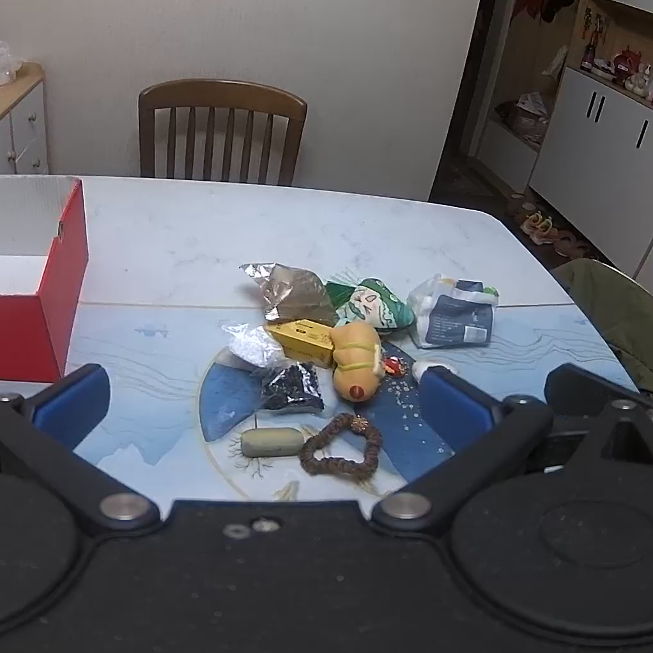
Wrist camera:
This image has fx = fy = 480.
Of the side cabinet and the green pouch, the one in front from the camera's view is the green pouch.
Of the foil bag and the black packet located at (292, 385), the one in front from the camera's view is the black packet.
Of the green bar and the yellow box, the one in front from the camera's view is the green bar.
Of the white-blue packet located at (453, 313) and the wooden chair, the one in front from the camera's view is the white-blue packet.
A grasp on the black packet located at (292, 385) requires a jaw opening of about 0.053 meters.
